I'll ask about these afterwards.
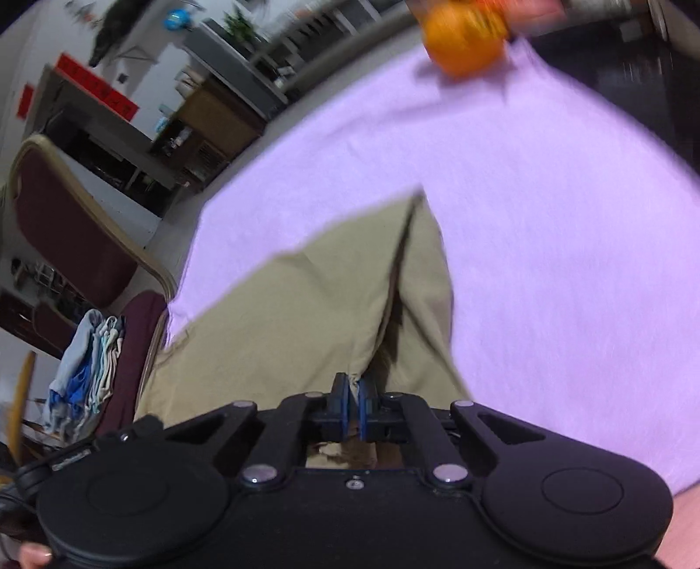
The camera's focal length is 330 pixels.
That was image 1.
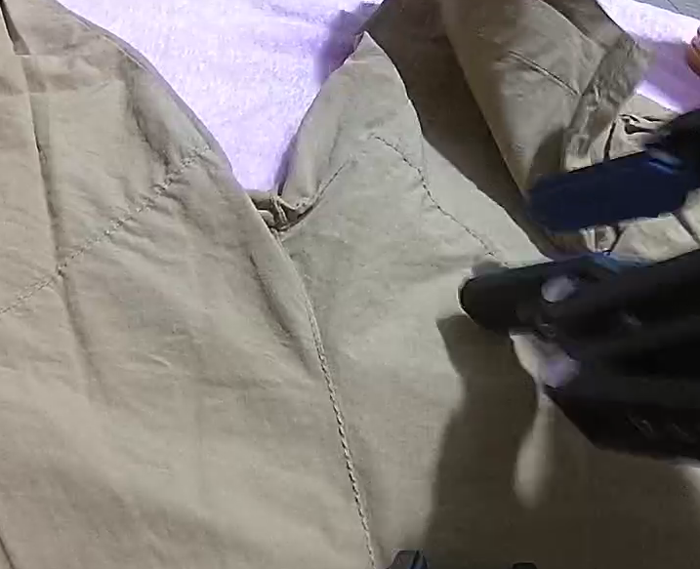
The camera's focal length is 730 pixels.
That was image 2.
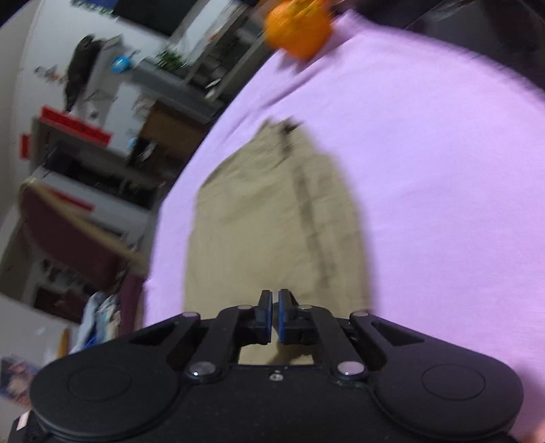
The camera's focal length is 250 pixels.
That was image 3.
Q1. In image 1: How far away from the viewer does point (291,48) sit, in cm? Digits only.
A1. 172.5

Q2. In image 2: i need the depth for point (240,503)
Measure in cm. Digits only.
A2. 14.5

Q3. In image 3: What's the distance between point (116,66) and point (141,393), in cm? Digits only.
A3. 267.3

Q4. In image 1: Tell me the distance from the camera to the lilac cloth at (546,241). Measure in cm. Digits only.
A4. 17.5

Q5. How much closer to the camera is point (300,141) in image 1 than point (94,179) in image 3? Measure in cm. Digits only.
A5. 263.1

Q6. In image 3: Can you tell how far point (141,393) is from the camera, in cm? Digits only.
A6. 4.2

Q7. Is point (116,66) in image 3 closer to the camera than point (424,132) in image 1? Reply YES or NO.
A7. NO

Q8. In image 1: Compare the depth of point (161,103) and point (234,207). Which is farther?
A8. point (161,103)

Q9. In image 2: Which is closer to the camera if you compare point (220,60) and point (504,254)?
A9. point (504,254)

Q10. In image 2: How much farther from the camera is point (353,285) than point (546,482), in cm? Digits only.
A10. 3.2

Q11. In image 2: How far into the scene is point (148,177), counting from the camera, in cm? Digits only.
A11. 20.4

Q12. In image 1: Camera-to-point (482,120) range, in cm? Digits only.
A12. 25.3

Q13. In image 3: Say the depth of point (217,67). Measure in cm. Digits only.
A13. 191.3

